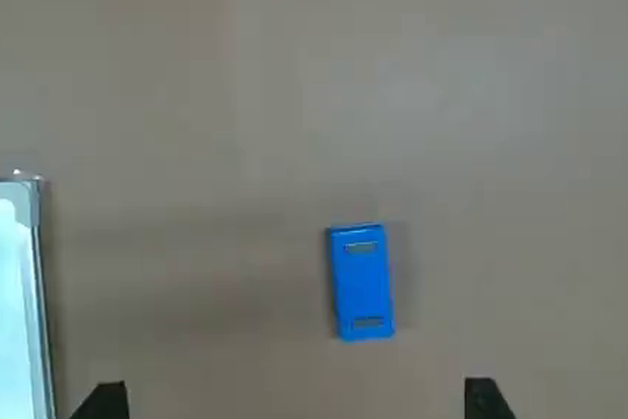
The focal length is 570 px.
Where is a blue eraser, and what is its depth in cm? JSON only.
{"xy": [355, 246], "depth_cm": 53.4}
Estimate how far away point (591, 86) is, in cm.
55.8
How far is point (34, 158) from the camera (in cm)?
56.5
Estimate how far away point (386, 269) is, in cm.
53.7
